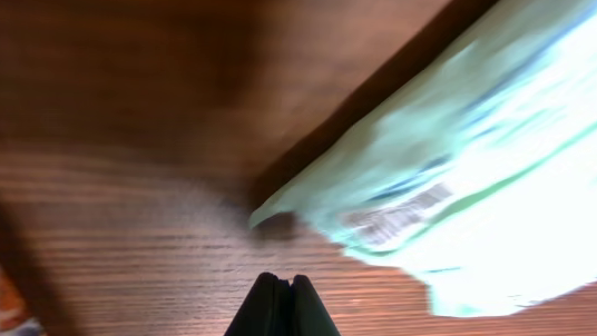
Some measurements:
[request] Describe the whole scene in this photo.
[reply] A blurry close-up shows a dark reddish-brown surface with a wood-like grain. A crumpled, pale mint and white item that looks like a wrapper or packet lies on the right, and part of an orange and white object shows at the lower left edge. The dark tip of the gripper pokes in at the bottom.
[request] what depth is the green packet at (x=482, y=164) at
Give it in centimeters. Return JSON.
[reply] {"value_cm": 8}
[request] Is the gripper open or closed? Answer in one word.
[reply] Closed
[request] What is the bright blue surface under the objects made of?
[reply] The surface isn't bright blue; it's reddish-brown and looks like wood.
